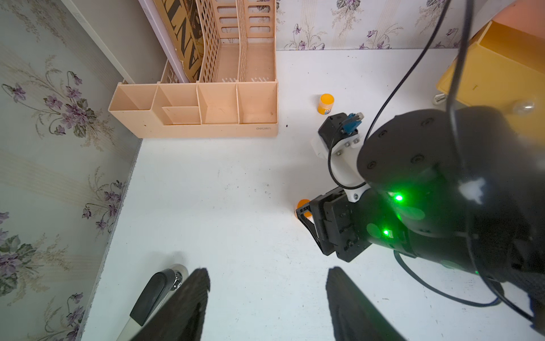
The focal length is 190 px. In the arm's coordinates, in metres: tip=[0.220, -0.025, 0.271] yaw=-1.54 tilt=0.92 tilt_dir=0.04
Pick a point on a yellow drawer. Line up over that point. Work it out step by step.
Yellow drawer: pixel (491, 69)
Going straight down, the gripper lands at: (270, 270)
Error right in the image ≈ 0.343 m
Error up in the image ≈ 0.262 m
Image right, in the arm's axes = (cos(yaw), sin(yaw)) = (cos(-1.54), sin(-1.54)) = (0.031, -1.000)
Image up, in the arm's axes = (-sin(yaw), cos(yaw)) = (1.000, 0.031)
Move = error right × image right + error up × image up = 0.343 × (0.031, -1.000) + 0.262 × (1.000, 0.031) = (0.273, -0.335) m
New position = tip + move = (0.220, -0.025) + (0.273, -0.335) = (0.493, -0.360) m
Distance to move = √(0.273² + (-0.335)²) = 0.432 m
Lined up before the move (within 0.02 m)? 0.432 ≥ 0.02, so no
